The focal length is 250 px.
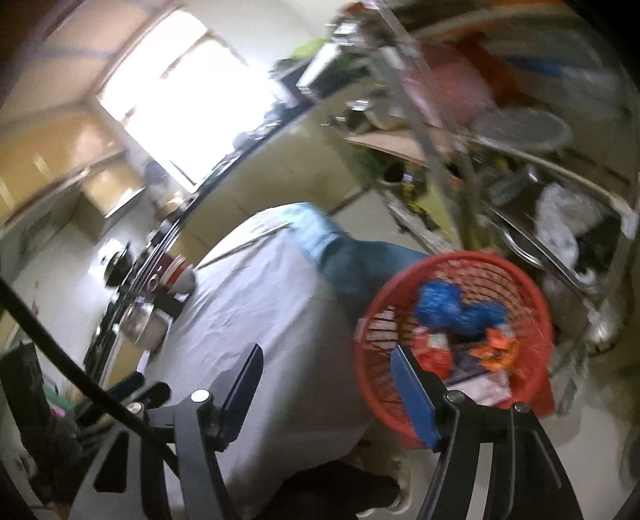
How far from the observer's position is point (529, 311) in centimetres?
21.5

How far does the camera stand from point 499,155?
51.9 centimetres

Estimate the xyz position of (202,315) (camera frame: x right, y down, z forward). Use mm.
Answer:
(-308, 85, 567)

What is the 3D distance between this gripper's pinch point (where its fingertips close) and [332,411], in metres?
0.202

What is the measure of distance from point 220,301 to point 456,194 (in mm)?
578

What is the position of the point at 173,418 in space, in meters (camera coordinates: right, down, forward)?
(-0.055, 0.049, 0.067)

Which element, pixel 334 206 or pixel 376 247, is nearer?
pixel 376 247

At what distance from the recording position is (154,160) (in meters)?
1.662

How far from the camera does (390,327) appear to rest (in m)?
0.345

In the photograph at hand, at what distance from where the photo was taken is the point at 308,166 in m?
1.523

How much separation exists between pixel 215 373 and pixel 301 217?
37.3cm

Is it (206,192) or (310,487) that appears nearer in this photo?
(310,487)

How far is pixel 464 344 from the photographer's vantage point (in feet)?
0.931

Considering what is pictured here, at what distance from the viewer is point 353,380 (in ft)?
1.013

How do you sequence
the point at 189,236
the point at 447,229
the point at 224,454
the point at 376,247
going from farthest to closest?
the point at 189,236
the point at 447,229
the point at 376,247
the point at 224,454

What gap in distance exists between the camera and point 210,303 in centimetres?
57.4

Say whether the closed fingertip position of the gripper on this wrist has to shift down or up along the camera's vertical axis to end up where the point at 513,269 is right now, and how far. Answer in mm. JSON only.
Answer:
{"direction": "up", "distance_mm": 52}

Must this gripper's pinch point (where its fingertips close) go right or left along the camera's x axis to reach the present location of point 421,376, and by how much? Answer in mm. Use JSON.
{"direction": "right", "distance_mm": 39}

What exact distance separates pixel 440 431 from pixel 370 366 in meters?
0.238

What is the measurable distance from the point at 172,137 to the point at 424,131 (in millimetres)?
2300

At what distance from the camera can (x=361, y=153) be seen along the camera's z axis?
142.6 centimetres

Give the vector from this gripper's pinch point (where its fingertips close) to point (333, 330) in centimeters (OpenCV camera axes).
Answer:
(1.1, 2.5, 17.7)

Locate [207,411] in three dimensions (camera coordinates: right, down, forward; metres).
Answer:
(-0.042, 0.046, 0.072)

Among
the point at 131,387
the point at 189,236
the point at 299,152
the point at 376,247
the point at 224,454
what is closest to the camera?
the point at 131,387

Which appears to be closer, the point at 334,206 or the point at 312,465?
the point at 312,465

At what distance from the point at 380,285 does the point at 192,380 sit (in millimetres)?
408

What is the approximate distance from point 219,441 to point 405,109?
18.51 inches
